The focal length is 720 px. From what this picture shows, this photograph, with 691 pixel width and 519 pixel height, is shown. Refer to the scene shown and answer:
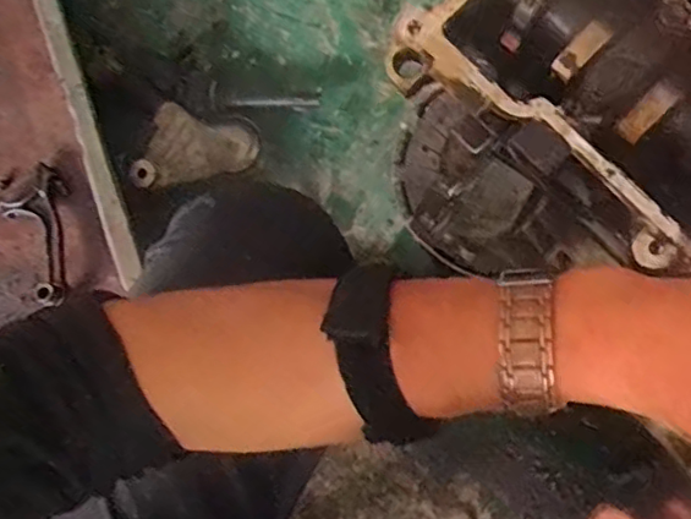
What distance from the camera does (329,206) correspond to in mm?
843

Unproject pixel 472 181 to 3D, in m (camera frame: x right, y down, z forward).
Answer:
(0.094, -0.057, 0.529)

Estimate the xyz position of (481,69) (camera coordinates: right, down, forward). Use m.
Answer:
(0.059, -0.083, 0.313)

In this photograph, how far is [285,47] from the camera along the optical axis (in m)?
0.861

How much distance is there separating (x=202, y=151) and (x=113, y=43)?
5.99 inches

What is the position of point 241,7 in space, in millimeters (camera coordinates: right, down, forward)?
(-130, -315, 914)

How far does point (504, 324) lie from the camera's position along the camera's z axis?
258mm

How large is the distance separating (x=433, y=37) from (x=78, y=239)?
62.2cm

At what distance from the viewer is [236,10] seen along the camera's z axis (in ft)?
2.975

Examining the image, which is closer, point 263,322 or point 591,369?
point 591,369

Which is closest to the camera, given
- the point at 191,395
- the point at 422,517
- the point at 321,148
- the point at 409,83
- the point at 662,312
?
the point at 662,312

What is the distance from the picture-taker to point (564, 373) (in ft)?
0.822

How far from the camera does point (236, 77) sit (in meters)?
0.882

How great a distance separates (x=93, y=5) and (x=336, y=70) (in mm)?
277

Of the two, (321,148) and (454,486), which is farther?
(321,148)

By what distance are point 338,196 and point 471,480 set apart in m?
0.347

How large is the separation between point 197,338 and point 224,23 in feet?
2.139

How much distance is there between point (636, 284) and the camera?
257 millimetres

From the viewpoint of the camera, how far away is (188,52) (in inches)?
33.56

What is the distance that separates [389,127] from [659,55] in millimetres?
574

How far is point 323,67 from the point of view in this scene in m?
0.869

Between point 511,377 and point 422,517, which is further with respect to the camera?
point 422,517

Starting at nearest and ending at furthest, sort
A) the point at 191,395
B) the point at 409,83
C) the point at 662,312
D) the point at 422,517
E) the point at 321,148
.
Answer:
the point at 662,312 → the point at 191,395 → the point at 409,83 → the point at 422,517 → the point at 321,148
